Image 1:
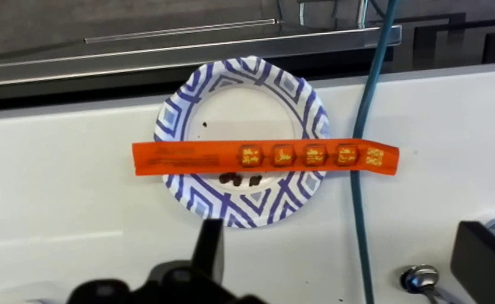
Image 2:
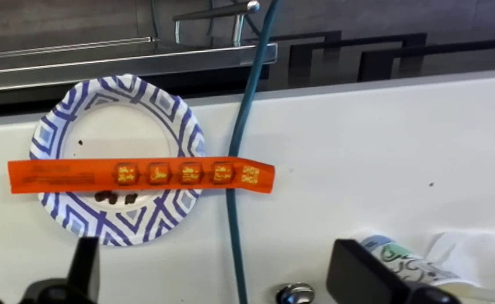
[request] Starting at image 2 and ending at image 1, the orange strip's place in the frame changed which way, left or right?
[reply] right
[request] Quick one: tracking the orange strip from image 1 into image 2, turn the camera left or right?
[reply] left
